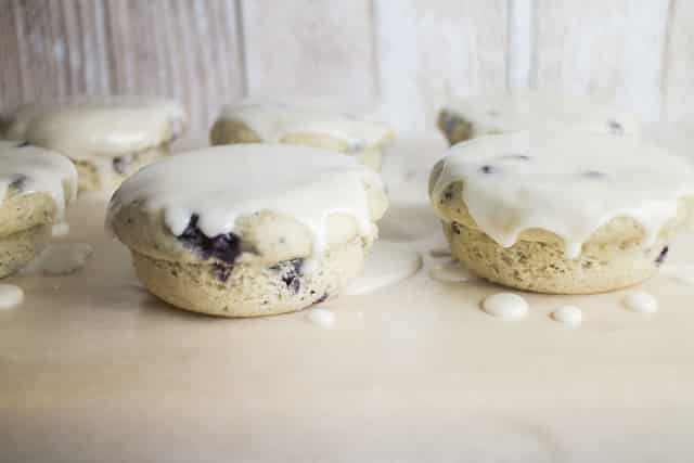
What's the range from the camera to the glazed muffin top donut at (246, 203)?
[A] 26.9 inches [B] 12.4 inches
[B]
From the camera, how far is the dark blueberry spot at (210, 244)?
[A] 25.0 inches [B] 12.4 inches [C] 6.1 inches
[B]
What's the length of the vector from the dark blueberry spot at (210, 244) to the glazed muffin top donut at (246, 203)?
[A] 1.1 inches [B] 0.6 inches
[B]
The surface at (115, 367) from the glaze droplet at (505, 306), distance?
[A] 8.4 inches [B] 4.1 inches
[B]
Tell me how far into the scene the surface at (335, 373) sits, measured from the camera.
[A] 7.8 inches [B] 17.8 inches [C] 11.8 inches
[C]
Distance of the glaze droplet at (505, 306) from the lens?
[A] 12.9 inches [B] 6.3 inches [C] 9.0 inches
[A]
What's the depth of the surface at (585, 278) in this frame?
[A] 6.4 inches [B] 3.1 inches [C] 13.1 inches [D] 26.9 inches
[C]
